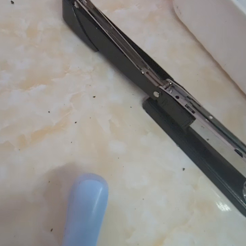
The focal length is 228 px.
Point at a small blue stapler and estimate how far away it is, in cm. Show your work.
Pixel: (84, 222)
Edge pixels: (65, 216), (101, 226)
Apparent size = √((101 − 65)² + (226 − 216)²) = 37 px
Physical size ≈ 2.5 cm
Depth = focal length × physical size ÷ apparent size = 228 × 2.5 ÷ 37 = 15.4 cm
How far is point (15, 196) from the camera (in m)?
0.18
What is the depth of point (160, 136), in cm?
22.7
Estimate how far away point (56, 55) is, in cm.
24.1
